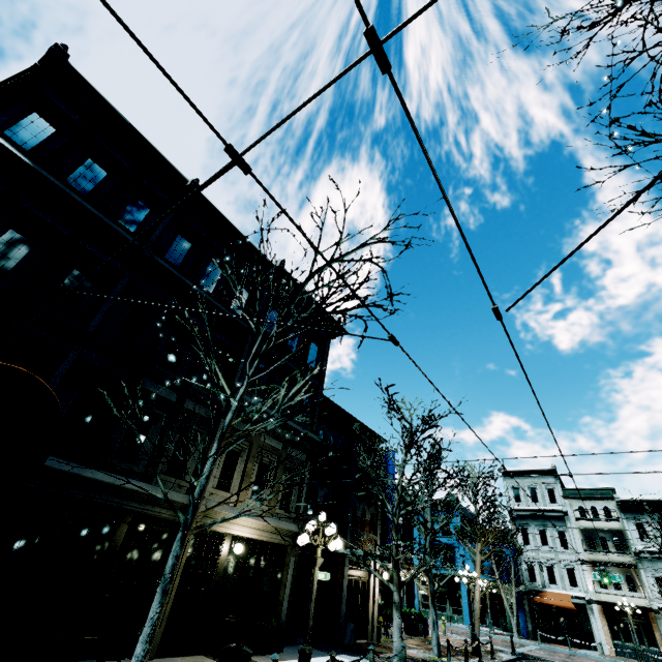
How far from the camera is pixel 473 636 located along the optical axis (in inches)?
657

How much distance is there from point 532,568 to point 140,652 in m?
38.6

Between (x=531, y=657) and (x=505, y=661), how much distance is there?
17.2 feet

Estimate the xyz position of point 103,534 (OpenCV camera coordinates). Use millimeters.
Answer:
(-5905, 5287, 8609)

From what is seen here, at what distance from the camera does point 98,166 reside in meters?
11.1

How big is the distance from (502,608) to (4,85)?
47859 millimetres

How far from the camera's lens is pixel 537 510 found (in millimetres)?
33625

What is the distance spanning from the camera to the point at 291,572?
499 inches

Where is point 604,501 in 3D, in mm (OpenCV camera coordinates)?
(25998, 16169, 31453)

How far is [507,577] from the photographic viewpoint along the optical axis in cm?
3228

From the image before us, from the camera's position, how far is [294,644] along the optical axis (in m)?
12.5

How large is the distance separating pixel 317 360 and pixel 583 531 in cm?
3281

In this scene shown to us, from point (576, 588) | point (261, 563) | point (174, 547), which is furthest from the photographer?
point (576, 588)

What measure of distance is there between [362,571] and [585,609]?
25778 mm

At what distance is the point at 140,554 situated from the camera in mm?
9148

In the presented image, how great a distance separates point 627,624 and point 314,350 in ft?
113

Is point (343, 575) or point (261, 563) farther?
point (343, 575)

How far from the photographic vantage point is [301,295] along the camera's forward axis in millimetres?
8609

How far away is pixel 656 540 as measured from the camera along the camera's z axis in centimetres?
2708

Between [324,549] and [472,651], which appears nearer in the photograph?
[324,549]

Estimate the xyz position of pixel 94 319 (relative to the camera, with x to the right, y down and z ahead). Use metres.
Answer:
(-6.87, -0.35, 9.62)

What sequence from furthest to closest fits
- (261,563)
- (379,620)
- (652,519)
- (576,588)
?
(576,588)
(652,519)
(379,620)
(261,563)

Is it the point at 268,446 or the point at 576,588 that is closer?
the point at 268,446
